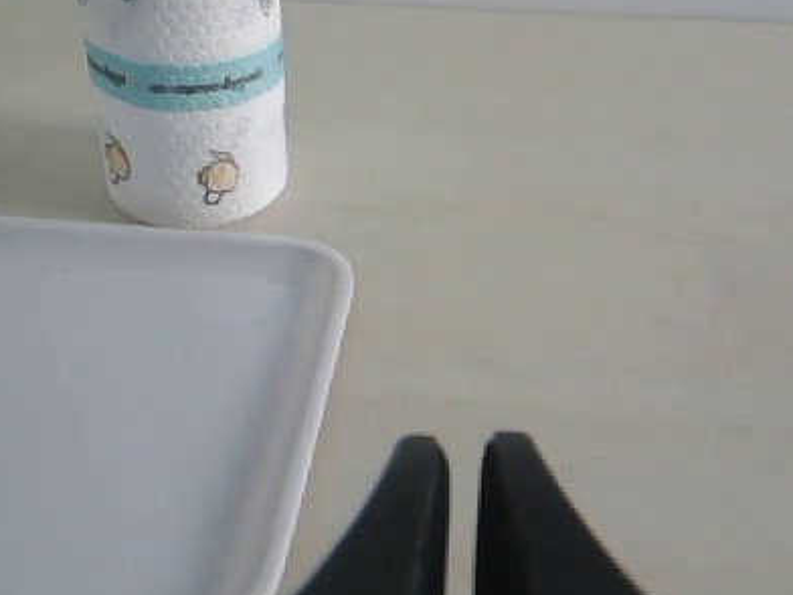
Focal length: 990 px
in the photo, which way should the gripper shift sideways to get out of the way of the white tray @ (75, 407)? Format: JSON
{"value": "right"}
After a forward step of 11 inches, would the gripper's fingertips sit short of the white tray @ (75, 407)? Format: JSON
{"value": false}
